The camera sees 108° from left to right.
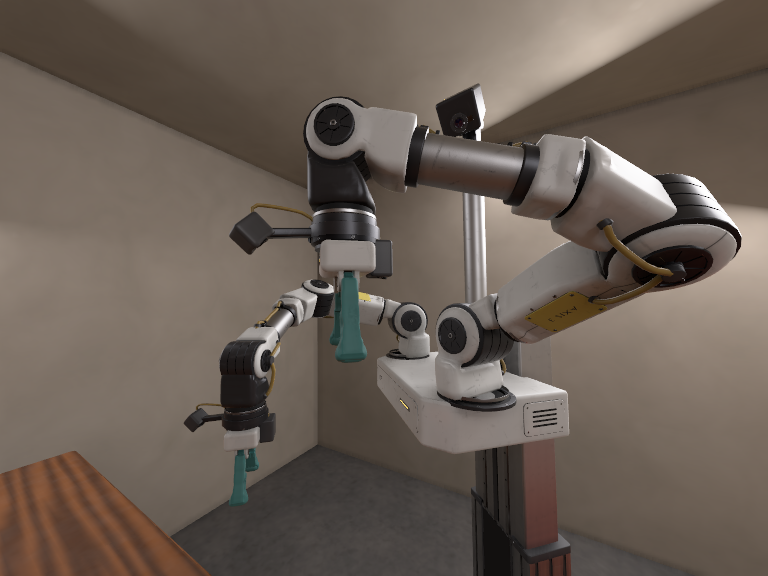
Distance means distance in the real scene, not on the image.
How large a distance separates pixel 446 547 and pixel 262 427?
1.810m

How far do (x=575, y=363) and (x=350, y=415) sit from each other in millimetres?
1873

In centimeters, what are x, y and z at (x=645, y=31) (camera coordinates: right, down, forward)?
(110.0, -107.9, 117.1)

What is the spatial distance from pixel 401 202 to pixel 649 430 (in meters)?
2.184

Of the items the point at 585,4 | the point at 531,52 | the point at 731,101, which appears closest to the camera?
the point at 585,4

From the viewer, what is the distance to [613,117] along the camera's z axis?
166.5cm

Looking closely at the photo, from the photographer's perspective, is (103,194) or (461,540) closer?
(103,194)

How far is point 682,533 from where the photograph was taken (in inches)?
57.50

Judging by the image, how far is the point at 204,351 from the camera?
75.23 inches

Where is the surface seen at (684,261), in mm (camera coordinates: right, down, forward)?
(254, -22, 235)

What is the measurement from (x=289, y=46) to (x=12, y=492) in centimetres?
183.9

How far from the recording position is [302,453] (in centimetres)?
261.8

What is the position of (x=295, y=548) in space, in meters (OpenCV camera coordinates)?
(-0.514, 1.512, 1.616)

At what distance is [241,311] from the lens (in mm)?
2149

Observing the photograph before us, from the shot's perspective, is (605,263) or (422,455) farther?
(422,455)

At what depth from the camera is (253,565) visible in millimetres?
1514

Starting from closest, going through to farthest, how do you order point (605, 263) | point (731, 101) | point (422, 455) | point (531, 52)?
1. point (605, 263)
2. point (531, 52)
3. point (731, 101)
4. point (422, 455)

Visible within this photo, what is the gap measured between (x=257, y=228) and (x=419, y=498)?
240.4 cm

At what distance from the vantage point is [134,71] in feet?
4.409

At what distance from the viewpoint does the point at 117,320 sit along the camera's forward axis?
1.533 meters

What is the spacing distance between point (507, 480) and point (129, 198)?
2.203m

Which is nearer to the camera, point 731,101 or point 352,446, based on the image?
point 731,101

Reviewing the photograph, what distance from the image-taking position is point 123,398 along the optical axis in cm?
154.4
